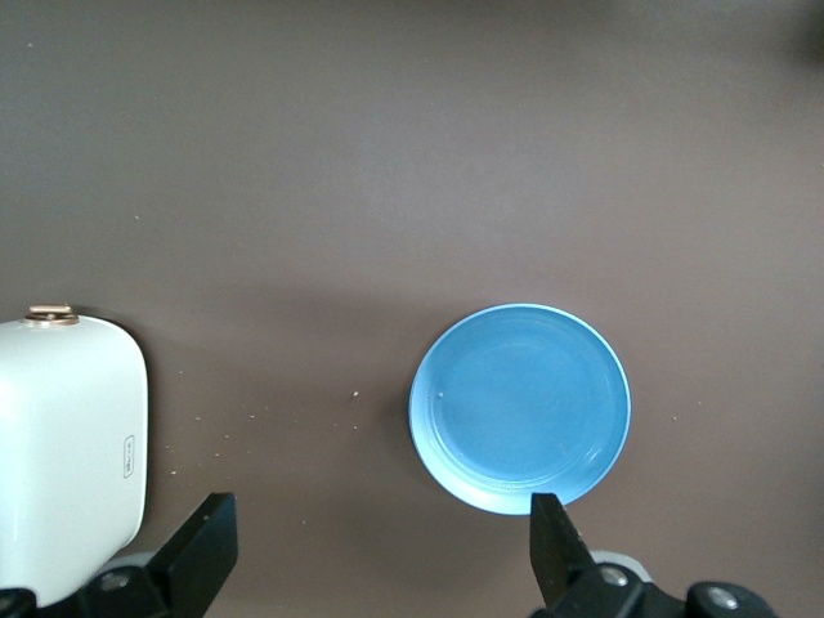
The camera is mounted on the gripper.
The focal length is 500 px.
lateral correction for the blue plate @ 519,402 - right
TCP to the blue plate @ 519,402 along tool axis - 0.300 meters
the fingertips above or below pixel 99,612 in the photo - above
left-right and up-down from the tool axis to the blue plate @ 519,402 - right 0.106 meters; down 0.047 meters
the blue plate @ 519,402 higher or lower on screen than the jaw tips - higher
